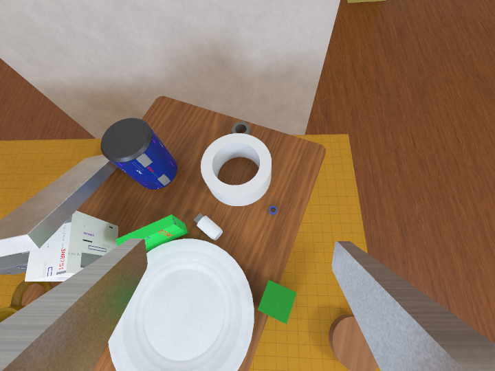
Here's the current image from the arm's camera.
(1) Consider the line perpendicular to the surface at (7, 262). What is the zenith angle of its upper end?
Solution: 0 deg
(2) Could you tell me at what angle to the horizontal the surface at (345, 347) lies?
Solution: 0 deg
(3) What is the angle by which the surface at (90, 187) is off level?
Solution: 90 deg
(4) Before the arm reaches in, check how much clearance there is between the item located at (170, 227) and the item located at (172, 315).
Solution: 0.5cm
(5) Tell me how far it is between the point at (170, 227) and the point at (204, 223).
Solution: 5.7cm
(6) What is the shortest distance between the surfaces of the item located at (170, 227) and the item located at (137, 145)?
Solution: 7.7cm
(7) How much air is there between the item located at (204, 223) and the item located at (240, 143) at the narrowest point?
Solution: 3.4cm
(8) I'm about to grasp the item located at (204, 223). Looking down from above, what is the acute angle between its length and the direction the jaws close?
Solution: 40 deg
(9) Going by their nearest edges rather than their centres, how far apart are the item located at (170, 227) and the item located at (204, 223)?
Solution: 1.8cm
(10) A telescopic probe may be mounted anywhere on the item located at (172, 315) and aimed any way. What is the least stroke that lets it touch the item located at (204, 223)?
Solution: 0.9cm
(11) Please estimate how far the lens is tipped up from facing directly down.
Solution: 23 deg
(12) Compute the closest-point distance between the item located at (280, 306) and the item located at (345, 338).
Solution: 6.0cm
